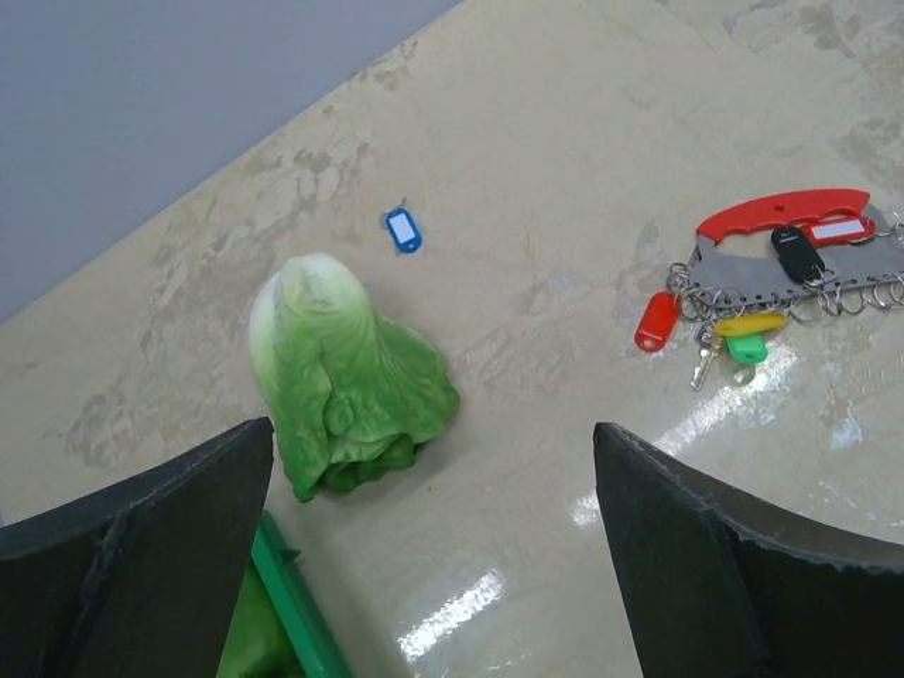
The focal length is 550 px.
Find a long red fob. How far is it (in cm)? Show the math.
Location: (660, 317)
Opposite edges: (645, 351), (671, 294)
Span in pixels = √((671 - 645)² + (351 - 294)²) = 63 px
Physical span ≈ 4.7 cm
Depth = focal length · physical span / span in pixels = 550 · 4.7 / 63 = 41.0 cm
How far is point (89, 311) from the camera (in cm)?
54.5
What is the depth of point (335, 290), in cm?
38.1
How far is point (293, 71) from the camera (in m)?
0.56
